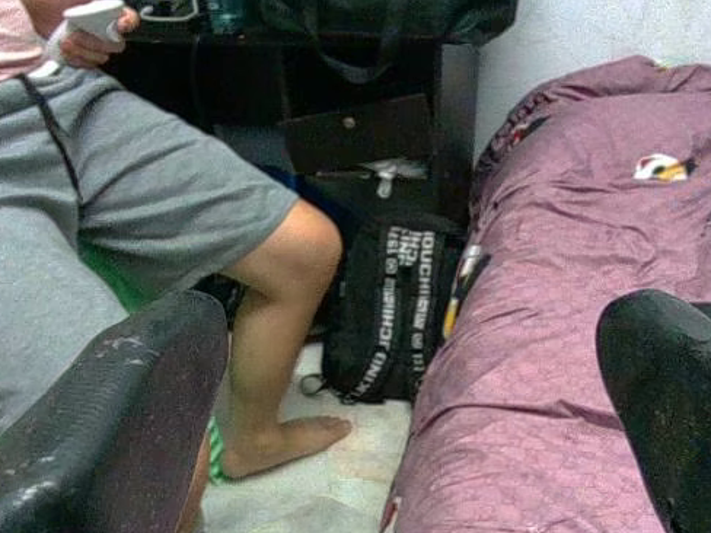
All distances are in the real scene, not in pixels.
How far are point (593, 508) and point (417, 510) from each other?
147mm

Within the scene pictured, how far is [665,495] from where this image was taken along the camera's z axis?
79 millimetres

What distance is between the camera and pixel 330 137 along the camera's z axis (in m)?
1.085

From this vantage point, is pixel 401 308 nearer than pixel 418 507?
No

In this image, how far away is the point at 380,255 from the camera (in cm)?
111.3

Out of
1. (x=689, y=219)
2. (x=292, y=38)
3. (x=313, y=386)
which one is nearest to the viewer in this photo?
(x=689, y=219)

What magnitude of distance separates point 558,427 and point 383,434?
1.906ft

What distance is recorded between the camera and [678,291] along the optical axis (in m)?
0.685

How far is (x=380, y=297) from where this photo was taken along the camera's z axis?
3.644 ft

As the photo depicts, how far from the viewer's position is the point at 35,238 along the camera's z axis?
54.6 cm

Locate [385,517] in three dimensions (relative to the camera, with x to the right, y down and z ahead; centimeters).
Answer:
(3.0, 25.3, 58.4)

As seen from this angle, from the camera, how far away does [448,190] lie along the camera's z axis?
1143 mm

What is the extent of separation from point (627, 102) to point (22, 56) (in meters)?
0.979

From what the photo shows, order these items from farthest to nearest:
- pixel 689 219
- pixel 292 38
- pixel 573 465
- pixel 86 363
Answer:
pixel 292 38 > pixel 689 219 > pixel 573 465 > pixel 86 363

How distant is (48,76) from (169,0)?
1.737 feet

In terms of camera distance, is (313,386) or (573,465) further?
(313,386)

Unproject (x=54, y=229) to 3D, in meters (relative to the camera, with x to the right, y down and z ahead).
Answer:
(-0.291, -0.036, 0.586)

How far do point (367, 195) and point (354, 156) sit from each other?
81 mm

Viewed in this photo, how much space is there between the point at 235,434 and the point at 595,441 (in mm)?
607

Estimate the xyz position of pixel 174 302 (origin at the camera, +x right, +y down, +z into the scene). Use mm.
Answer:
(-28, 6, 93)

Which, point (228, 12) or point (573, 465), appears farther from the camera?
point (228, 12)

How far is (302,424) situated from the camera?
1.039m

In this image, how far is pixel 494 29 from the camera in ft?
3.094
